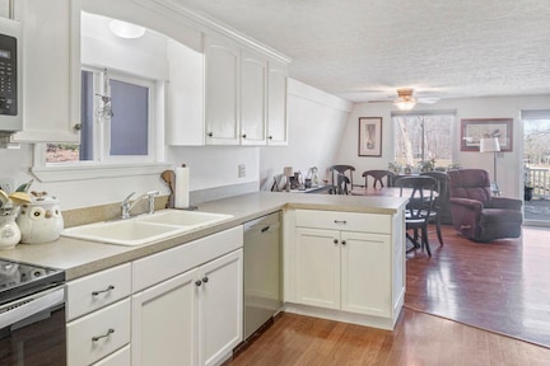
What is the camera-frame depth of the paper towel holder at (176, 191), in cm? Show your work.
Edge pixels: (181, 167), (190, 209)
Actual span across the view ≈ 29.9 cm
Span in the image = √((190 - 181)² + (209 - 167)²) = 43 px
Focal length ≈ 390 px
Distance from the camera = focal length × actual span / span in the image = 390 × 29.9 / 43 = 271.2 cm
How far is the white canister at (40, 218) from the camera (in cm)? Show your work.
Edge pixels: (40, 192), (40, 244)
Actual span across the view ≈ 22.3 cm
Span in the image = 244 - 192 = 52 px
Distance from the camera = focal length × actual span / span in the image = 390 × 22.3 / 52 = 167.2 cm
